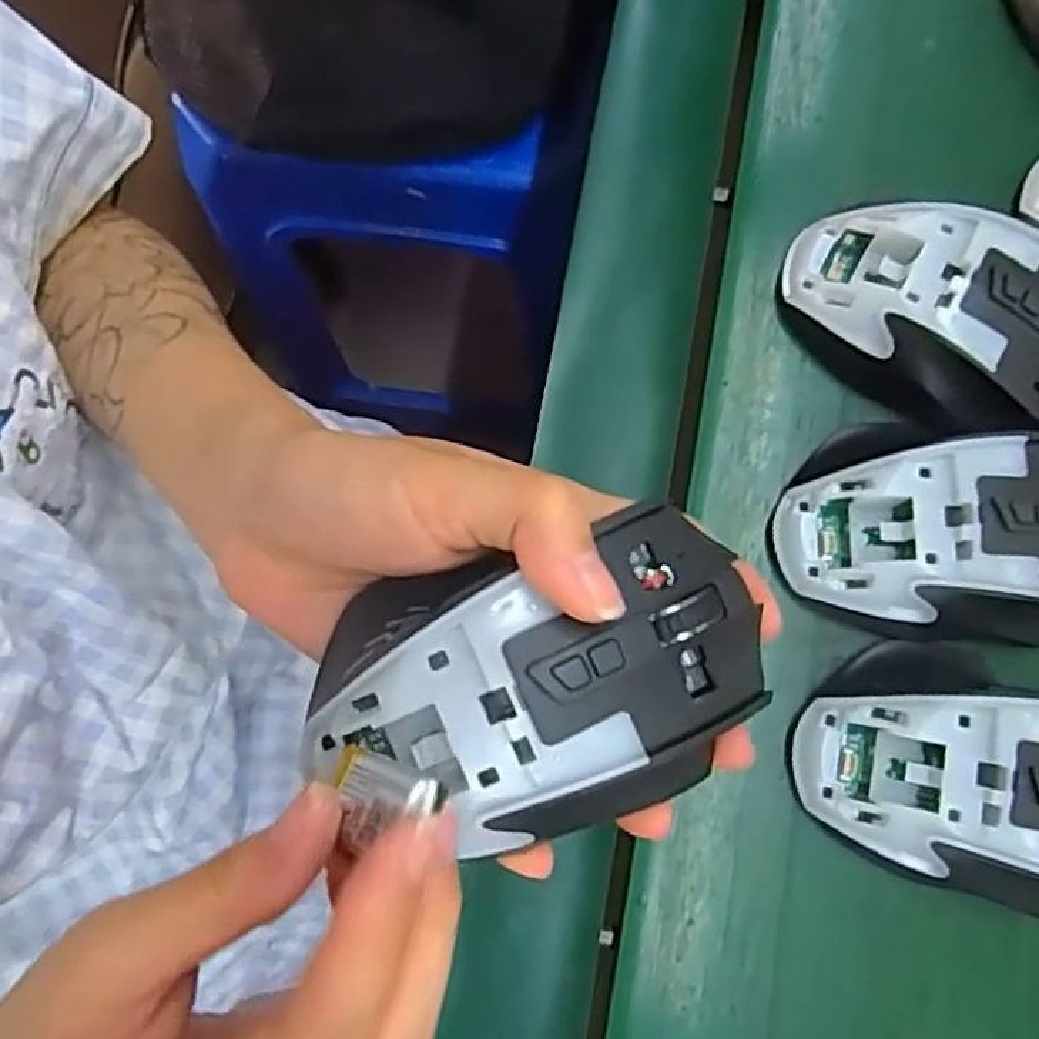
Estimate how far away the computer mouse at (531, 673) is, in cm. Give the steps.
Opposite edges: (304, 758), (761, 620)
Actual span ≈ 11.2 cm
Span in pixels = √((761 − 304)² + (758 − 620)²) = 477 px
Focal length ≈ 860 px
Distance = focal length × actual span / span in pixels = 860 × 11.2 / 477 = 20.2 cm
